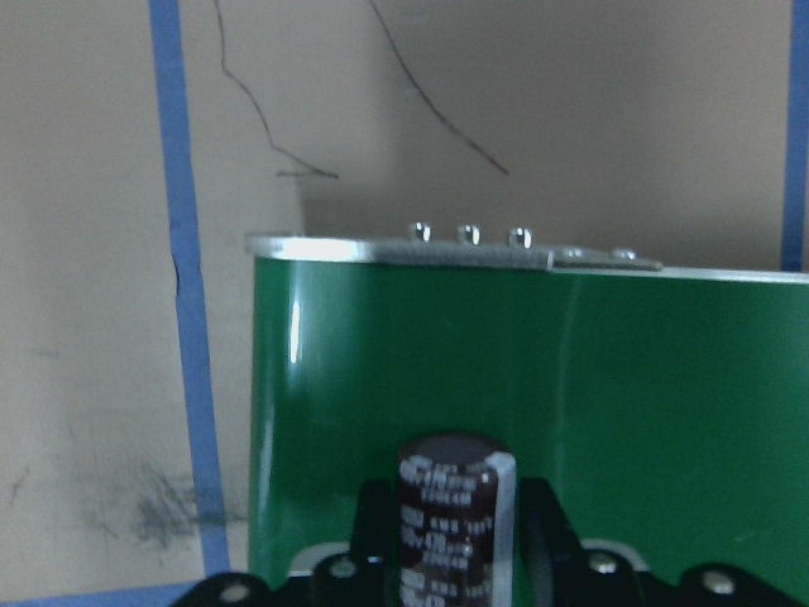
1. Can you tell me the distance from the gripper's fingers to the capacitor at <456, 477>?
3.3 cm, roughly.
